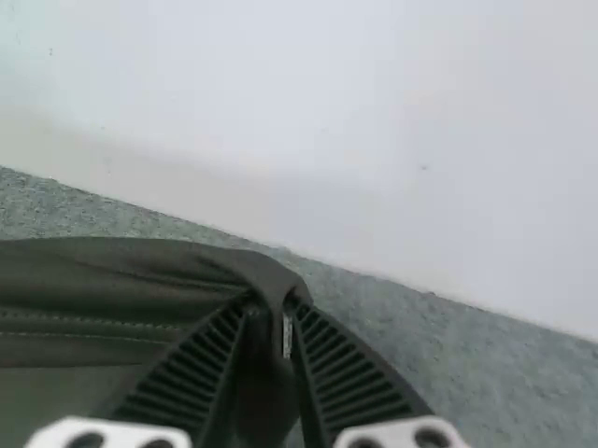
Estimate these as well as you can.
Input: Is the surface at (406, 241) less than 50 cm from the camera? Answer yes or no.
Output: Yes.
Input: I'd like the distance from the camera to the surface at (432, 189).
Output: 33 cm.
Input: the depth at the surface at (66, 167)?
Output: 37 cm.
